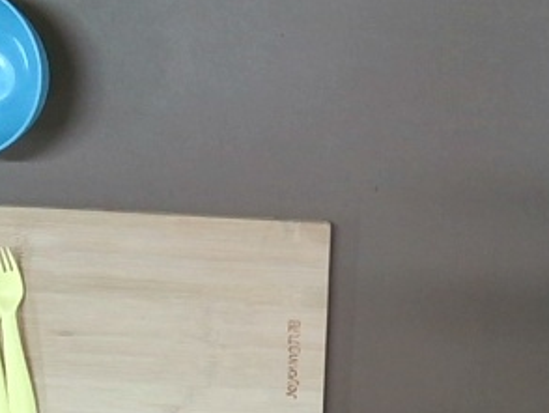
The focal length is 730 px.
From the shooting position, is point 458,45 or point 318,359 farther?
point 318,359

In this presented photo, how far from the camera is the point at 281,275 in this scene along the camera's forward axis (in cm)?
60.5

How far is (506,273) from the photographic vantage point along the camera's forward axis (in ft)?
1.95

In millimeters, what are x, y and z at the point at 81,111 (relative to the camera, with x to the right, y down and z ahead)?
(-158, -79, 619)

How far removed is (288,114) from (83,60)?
0.17 m

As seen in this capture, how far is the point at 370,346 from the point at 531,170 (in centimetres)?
20.1

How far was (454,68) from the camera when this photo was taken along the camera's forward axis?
1.891ft

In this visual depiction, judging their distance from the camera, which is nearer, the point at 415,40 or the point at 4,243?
the point at 415,40

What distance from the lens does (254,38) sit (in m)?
0.59

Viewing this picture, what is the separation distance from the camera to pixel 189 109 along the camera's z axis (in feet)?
1.99

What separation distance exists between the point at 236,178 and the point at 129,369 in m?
0.19

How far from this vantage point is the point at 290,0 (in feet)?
1.92

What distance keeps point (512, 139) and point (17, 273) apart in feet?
1.40

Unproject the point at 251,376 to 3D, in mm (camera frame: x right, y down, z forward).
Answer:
(-19, 145, 621)

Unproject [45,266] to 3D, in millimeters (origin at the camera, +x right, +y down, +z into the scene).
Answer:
(-190, 50, 629)

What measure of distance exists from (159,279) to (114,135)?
0.411 feet

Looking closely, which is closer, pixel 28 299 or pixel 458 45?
pixel 458 45

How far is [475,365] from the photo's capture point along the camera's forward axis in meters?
0.61

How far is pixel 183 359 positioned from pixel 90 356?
0.08 metres

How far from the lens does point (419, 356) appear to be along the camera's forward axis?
0.61 m

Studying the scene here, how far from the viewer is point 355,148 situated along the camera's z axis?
1.953 ft
